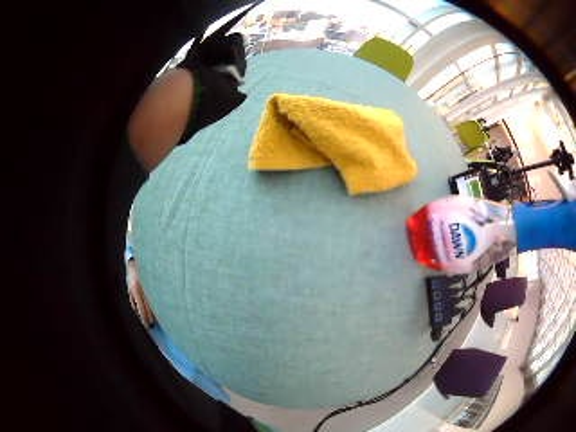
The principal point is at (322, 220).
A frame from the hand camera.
Pick the farther one: the point at [423, 267] or the point at [323, 314].
Answer:
The point at [423, 267].
Pick the farther one: the point at [285, 303] or the point at [350, 261].
Answer:
The point at [350, 261].
Pick the farther one: the point at [215, 188] or the point at [404, 299].
Answer:
The point at [404, 299].
What's the straight distance from the point at [360, 258] over to the point at [215, 188]? [inches]
Answer:
7.5 inches.
Find the distance between the point at [285, 303] and the point at [404, 299]. [inches]
Answer:
6.3 inches.
What depth would a depth sensor at the camera report for the point at [360, 258]? [inches]
Answer:
6.0 inches.
